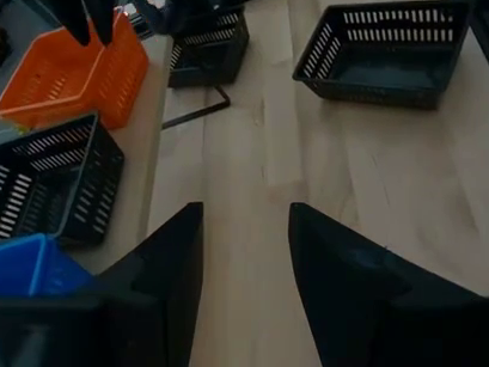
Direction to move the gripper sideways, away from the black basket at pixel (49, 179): right.
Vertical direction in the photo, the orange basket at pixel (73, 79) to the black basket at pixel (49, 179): down.
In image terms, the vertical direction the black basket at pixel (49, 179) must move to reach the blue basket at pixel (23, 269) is down.
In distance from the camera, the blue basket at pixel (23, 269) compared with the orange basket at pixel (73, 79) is closer.
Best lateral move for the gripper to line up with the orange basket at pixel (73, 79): left.
